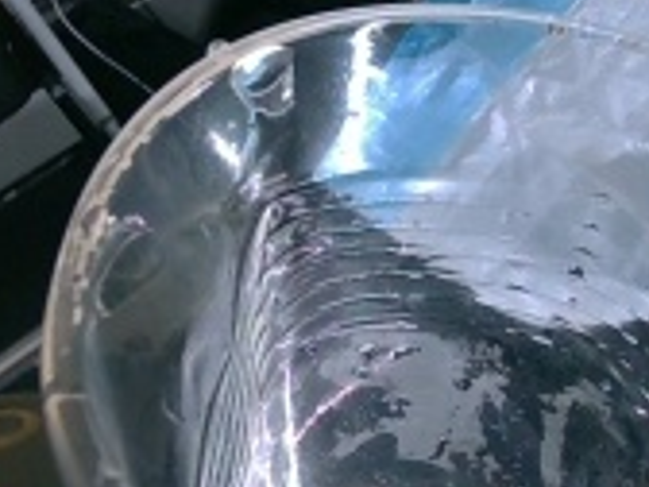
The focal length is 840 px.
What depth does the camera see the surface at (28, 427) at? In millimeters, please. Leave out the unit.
74
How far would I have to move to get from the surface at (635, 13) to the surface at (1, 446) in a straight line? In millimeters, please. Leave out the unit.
147
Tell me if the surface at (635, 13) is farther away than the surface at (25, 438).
Yes.
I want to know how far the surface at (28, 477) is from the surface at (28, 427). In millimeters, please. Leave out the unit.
7
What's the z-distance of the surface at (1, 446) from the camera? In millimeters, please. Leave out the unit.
71
